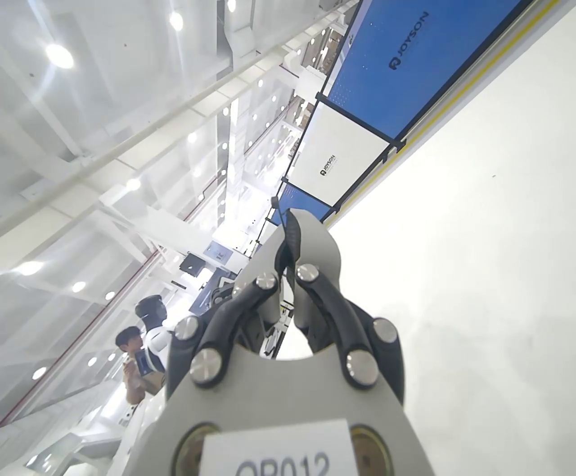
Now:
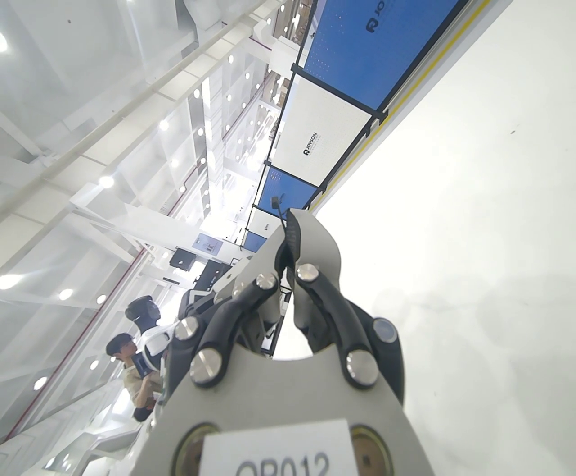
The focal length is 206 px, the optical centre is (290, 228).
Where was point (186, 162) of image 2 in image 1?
[208, 172]
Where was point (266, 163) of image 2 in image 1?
[283, 179]
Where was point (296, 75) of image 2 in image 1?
[320, 102]
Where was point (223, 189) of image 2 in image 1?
[239, 200]
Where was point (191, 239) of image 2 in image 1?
[203, 245]
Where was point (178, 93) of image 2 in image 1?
[209, 110]
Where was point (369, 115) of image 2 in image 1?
[387, 143]
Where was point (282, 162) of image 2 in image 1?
[298, 180]
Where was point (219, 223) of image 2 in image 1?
[231, 233]
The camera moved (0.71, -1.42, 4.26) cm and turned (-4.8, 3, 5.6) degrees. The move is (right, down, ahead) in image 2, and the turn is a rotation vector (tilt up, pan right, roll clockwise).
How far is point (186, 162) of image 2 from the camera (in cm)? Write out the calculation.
In image 1: (208, 172)
Lens distortion: small
Without the rotation = (208, 172) rotated by (4.8, -3, -5.6) degrees = (187, 161)
Parallax in x = 187 - 186 = 1 px, too small to triangulate
Depth by eye ~ 682.1 cm
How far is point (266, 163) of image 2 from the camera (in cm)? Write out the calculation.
In image 1: (283, 179)
Lens distortion: small
Without the rotation = (283, 179) rotated by (4.8, -3, -5.6) degrees = (266, 162)
Parallax in y = 162 - 163 = -1 px, too small to triangulate
Depth by eye ~ 332.4 cm
